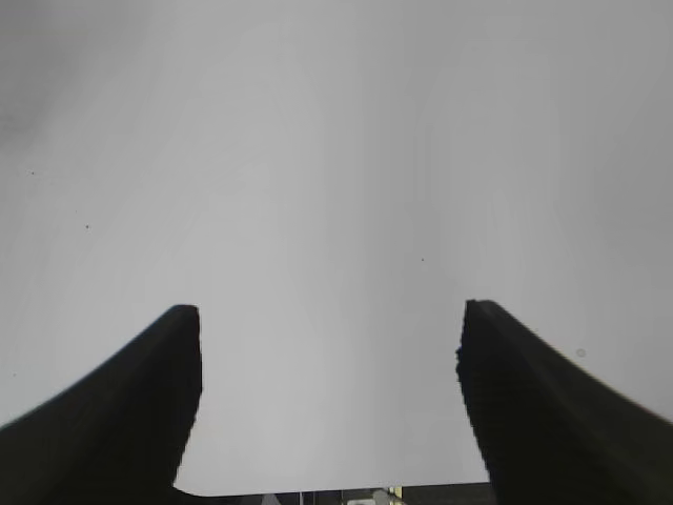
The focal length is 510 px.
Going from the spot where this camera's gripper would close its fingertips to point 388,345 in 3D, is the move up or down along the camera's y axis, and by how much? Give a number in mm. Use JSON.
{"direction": "down", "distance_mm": 54}

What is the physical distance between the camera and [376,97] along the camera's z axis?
38.3cm

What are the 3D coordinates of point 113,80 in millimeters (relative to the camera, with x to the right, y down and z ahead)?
(-169, -114, 389)

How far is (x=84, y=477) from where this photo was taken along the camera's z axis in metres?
0.07

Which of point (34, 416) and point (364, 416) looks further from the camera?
point (364, 416)

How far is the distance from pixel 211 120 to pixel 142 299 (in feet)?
0.46

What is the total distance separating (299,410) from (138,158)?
217 millimetres

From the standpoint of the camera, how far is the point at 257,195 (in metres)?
0.38

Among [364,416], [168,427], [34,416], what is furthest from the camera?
[364,416]

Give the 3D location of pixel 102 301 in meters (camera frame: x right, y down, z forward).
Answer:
(-0.169, 0.049, 0.372)

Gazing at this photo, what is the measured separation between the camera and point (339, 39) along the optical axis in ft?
1.27

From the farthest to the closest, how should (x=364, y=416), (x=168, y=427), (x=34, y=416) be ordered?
(x=364, y=416), (x=168, y=427), (x=34, y=416)

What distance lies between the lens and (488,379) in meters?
0.10

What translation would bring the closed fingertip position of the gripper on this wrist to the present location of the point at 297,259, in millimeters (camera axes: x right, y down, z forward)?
(-29, -7, 252)

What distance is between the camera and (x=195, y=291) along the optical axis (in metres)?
0.37

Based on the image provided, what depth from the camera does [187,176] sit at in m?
0.38

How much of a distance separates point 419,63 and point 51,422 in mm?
361

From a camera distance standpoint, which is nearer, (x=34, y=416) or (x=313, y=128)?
(x=34, y=416)

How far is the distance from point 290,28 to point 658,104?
275mm

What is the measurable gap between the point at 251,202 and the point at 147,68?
0.13 m

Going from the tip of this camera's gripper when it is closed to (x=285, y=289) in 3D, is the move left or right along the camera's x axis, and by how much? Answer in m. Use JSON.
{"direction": "left", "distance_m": 0.037}

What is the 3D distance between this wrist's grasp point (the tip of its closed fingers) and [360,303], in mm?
251

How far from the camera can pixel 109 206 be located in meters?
0.38

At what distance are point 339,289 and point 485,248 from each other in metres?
0.11

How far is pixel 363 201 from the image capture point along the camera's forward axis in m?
0.38

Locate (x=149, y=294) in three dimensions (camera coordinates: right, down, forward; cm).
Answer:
(-13.6, 4.4, 37.2)

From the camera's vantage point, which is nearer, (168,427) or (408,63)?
(168,427)
